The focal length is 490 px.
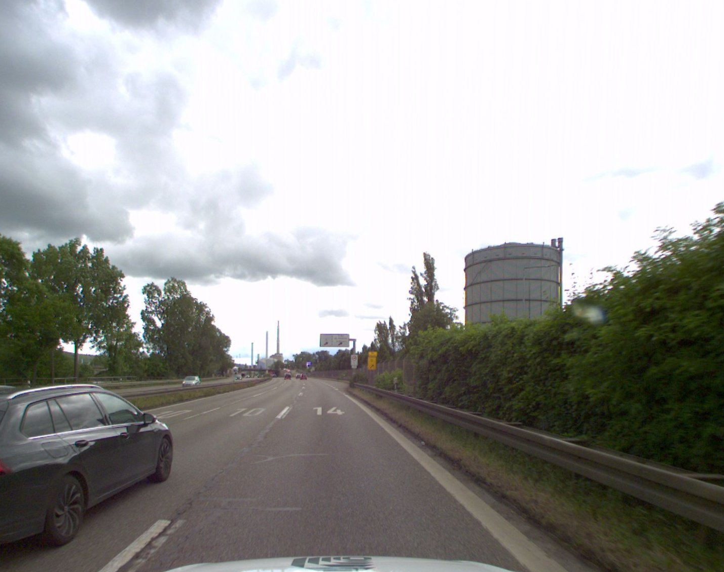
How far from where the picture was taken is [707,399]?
448 cm

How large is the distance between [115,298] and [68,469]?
218 ft

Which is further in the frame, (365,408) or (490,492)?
(365,408)

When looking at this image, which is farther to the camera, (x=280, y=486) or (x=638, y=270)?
(x=280, y=486)

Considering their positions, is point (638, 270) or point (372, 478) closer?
point (638, 270)

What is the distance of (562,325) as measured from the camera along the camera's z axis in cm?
721

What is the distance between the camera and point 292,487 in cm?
626

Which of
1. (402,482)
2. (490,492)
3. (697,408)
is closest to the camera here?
(697,408)

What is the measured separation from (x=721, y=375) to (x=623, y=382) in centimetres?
110

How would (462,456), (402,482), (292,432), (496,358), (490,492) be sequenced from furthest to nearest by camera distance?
(292,432) → (496,358) → (462,456) → (402,482) → (490,492)

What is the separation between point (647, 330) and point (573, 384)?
167 centimetres

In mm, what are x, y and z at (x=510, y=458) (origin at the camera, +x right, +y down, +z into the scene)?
(2114, 2448, 6917)

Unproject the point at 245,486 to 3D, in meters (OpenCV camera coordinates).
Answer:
(-1.59, 2.68, 6.22)

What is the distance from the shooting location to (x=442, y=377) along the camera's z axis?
47.0ft

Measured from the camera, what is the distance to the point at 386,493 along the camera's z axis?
5.83 m

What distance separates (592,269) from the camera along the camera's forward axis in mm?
6767

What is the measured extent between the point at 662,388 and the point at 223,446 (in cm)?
806

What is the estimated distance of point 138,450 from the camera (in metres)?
5.77

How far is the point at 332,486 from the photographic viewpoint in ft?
21.0

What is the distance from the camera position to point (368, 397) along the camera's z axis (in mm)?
25004

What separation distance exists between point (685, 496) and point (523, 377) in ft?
15.5

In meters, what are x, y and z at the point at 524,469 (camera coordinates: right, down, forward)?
(2.11, 2.37, 6.31)

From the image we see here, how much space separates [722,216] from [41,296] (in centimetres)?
5092
